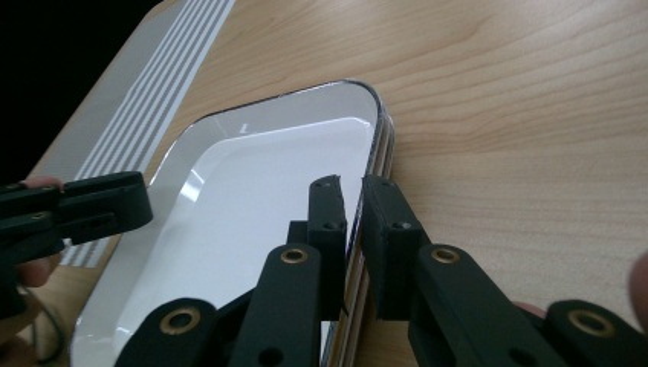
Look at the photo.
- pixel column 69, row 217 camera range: 17 centimetres.
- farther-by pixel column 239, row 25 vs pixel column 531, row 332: 30 centimetres.
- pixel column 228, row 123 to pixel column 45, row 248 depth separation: 6 centimetres.
